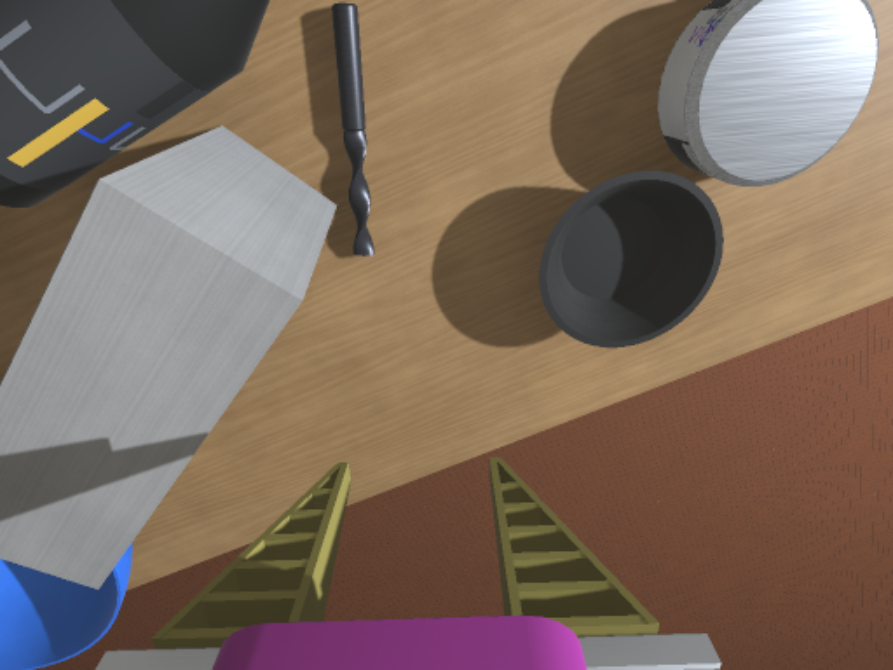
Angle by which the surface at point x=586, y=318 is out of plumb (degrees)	32 degrees
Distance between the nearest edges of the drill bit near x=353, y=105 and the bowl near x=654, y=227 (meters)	0.086m
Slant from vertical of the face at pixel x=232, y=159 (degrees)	0 degrees
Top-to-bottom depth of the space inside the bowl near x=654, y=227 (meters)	0.024m
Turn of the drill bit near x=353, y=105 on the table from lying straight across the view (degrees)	90 degrees
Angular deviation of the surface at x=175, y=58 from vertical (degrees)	51 degrees
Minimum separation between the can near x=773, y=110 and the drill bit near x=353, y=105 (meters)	0.140m
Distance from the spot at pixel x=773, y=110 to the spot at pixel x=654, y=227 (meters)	0.072m
